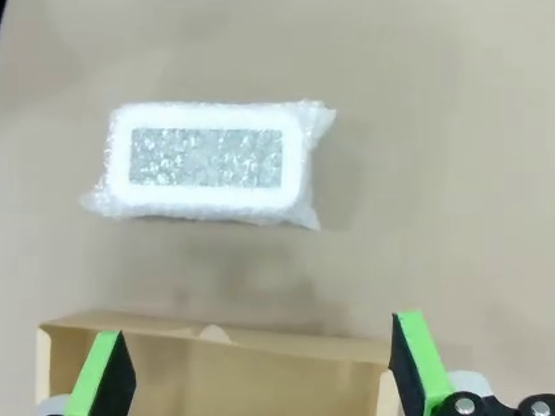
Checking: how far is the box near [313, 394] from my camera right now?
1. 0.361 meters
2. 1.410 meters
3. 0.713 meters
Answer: 1.
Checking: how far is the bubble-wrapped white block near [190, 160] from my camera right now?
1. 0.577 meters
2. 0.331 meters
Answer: 2.
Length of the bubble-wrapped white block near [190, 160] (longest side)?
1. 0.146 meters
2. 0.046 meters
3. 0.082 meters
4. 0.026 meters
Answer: 1.
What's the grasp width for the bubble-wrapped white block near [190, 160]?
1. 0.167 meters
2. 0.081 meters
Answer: 2.
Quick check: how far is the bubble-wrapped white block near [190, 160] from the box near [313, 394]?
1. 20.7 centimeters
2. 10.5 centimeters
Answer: 1.
